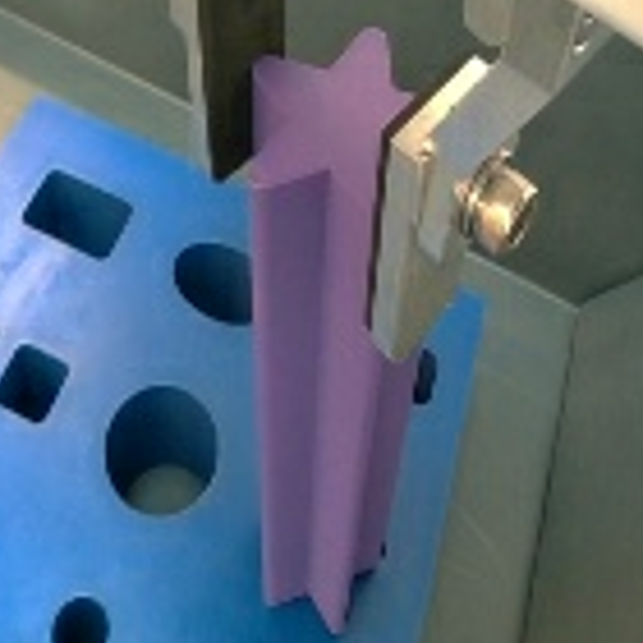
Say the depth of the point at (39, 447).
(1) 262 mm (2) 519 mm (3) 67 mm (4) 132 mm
(1) 262 mm
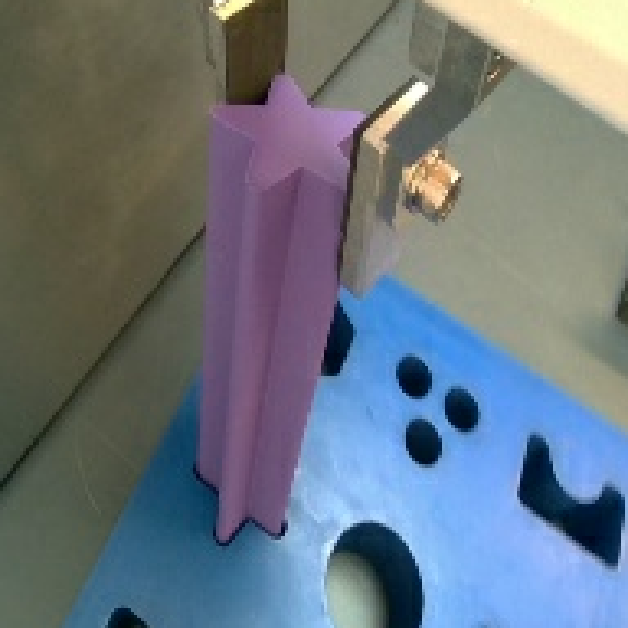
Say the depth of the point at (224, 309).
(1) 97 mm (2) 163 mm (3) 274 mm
(2) 163 mm
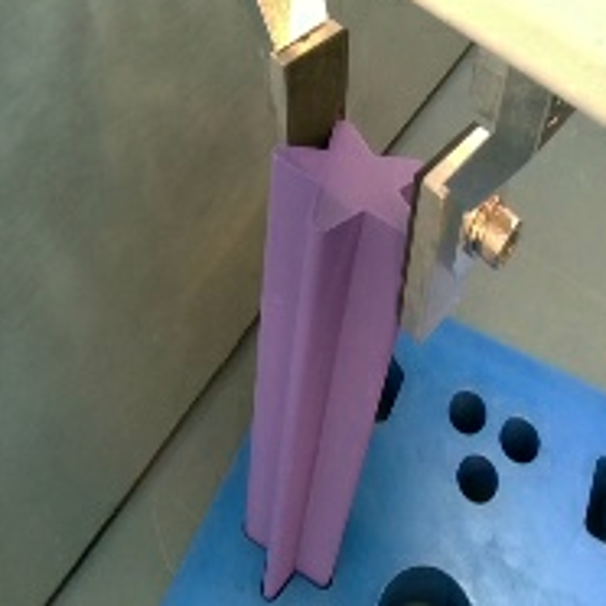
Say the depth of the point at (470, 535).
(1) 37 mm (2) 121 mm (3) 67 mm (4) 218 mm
(4) 218 mm
